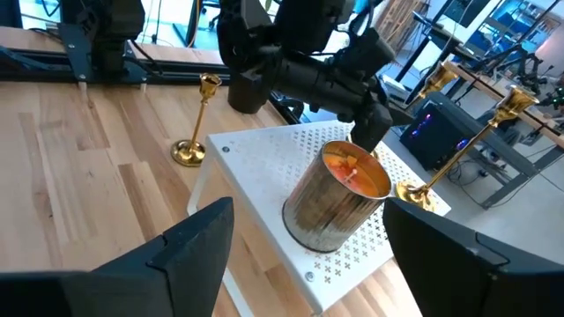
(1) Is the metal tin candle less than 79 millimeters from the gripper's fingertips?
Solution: No.
